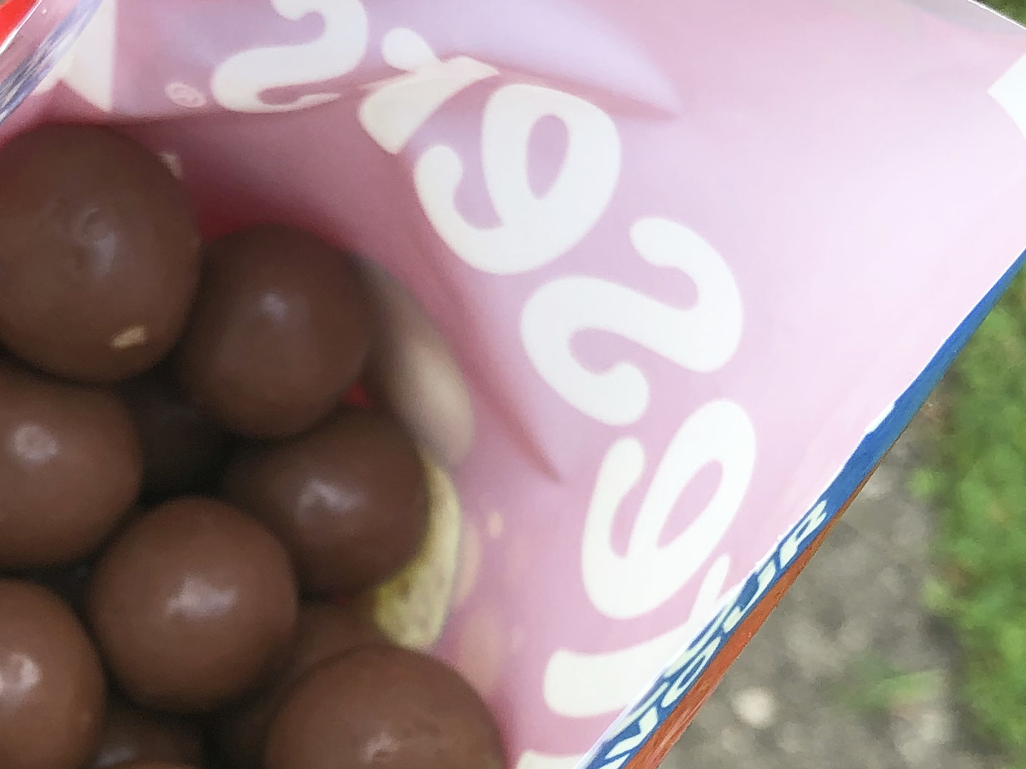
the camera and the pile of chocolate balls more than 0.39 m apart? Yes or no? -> No.
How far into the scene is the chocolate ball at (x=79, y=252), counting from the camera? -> Approximately 0.271 m.
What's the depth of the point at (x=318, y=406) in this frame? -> It's roughly 0.285 m from the lens.
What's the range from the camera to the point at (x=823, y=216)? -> Roughly 0.253 m.
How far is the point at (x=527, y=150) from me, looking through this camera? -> About 0.269 m.
